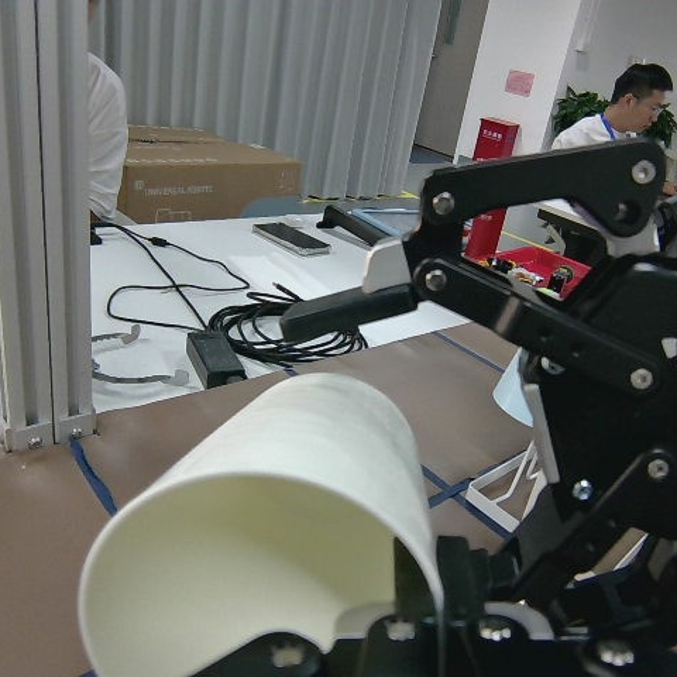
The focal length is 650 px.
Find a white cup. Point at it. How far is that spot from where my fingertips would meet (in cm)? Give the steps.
Where the fingertips would meet: at (440, 575), depth ~ 16.0 cm
White cup: at (265, 535), depth ~ 18.7 cm
Forward = object depth - fingertip depth = 18.7 - 16.0 = 2.7 cm
Right of the fingertips ~ -4.8 cm
Down from the fingertips ~ -0.2 cm
Straight-line distance = sqrt(forward**2 + right**2 + down**2) = sqrt(2.7**2 + (-4.8)**2 + (-0.2)**2) = 5.5 cm
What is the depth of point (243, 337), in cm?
87.5
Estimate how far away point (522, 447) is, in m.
0.656
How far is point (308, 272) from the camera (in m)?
1.181
